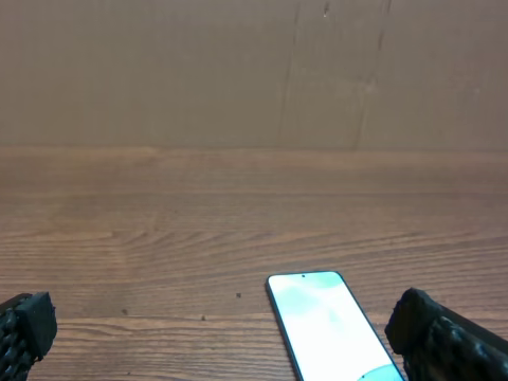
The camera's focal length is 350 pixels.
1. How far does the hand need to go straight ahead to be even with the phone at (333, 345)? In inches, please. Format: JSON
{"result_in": 5}
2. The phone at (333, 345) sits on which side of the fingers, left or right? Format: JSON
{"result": "right"}
